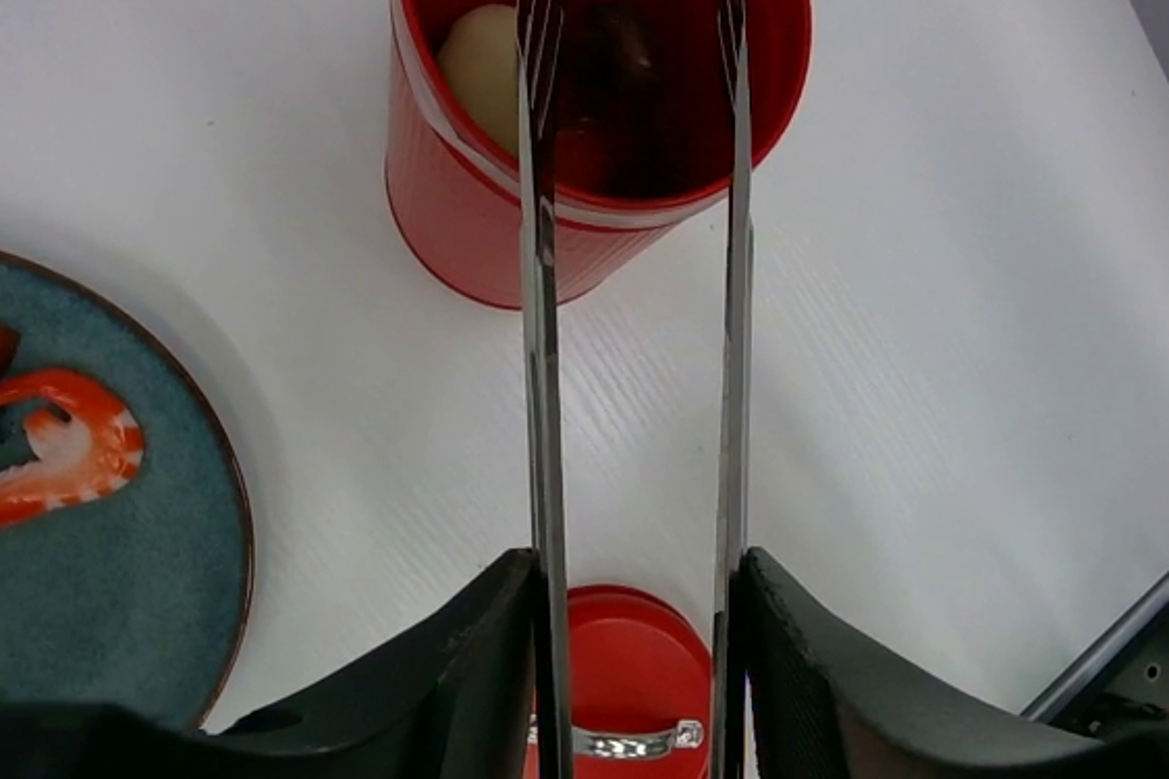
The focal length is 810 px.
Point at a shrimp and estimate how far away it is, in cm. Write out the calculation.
Location: (90, 453)
Endpoints: (16, 377), (55, 509)
Span in pixels = √((55 - 16)² + (509 - 377)²) = 138 px
Actual span ≈ 4.5 cm
Distance = focal length × actual span / span in pixels = 810 × 4.5 / 138 = 26.4 cm
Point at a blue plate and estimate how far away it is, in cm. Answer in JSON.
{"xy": [113, 599], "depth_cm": 28.6}
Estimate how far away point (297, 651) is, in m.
0.314
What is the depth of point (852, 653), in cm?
9.6
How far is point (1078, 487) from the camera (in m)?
0.426
